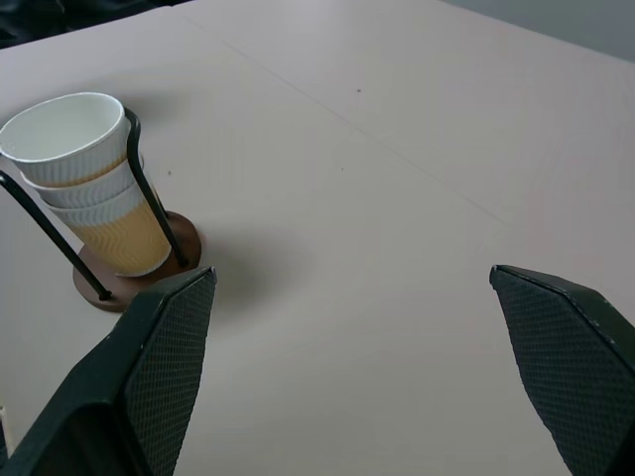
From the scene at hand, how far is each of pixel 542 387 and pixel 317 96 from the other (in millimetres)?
461

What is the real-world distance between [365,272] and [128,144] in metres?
0.188

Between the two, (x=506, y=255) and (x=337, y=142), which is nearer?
(x=506, y=255)

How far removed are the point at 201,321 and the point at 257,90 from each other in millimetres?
469

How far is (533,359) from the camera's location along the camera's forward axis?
85 millimetres

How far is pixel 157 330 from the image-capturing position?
68 millimetres

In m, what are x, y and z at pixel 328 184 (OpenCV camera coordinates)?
(0.016, -0.050, 0.378)

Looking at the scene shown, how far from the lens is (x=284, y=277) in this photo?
0.308m

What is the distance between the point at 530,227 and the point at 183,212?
0.305m

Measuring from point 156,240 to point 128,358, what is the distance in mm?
250

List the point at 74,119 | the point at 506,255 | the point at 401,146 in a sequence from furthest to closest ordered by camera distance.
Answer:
the point at 401,146
the point at 506,255
the point at 74,119

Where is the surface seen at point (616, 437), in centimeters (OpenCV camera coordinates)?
(4.9, 3.2, 6.3)

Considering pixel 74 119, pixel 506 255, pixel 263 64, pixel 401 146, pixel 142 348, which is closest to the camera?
pixel 142 348

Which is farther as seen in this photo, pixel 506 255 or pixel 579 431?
pixel 506 255

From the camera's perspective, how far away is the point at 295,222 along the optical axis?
34.6 centimetres

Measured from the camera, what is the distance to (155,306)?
72 millimetres

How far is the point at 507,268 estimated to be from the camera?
99 millimetres

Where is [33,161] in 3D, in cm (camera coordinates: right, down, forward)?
(-15.1, -4.2, 21.2)

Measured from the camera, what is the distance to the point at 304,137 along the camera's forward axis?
17.08 inches

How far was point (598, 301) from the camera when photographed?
73mm

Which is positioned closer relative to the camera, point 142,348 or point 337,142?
point 142,348

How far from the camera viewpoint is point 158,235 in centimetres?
29.5

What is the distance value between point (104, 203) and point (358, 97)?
33.9 centimetres
